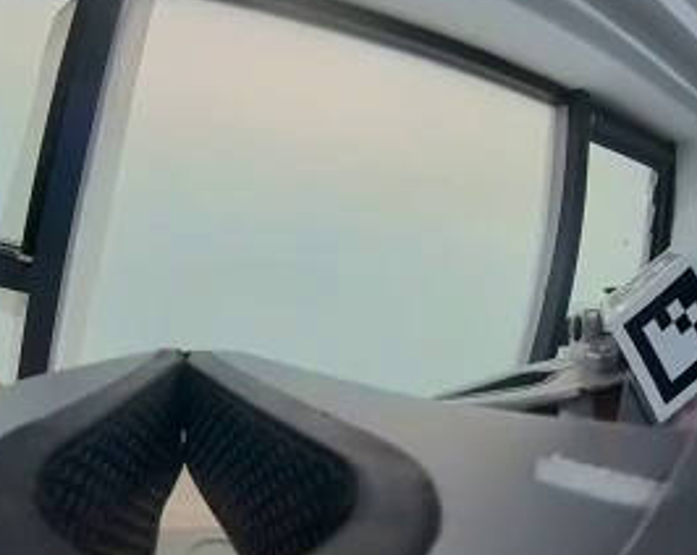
Q1. What is the distance between the camera and the surface at (195, 155) in cm?
A1. 93.0

Q2. Can you tell me which is farther away, the surface at (226, 215) or the surface at (459, 250)?
A2. surface at (459, 250)

Q3. the surface at (302, 333) further from lens than the surface at (208, 244)
True or false?
A3. true

